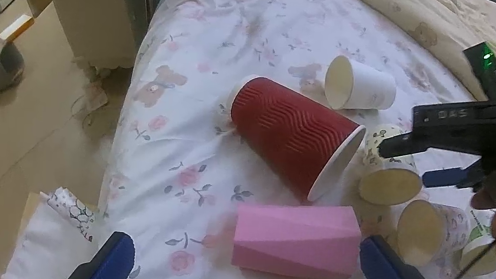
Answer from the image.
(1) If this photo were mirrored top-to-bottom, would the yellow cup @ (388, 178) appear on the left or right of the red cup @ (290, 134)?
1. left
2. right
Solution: 2. right
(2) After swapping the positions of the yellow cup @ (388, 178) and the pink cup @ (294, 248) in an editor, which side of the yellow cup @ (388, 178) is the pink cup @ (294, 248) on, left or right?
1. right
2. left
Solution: 1. right
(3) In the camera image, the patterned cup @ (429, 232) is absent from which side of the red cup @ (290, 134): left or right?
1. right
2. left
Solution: 2. left
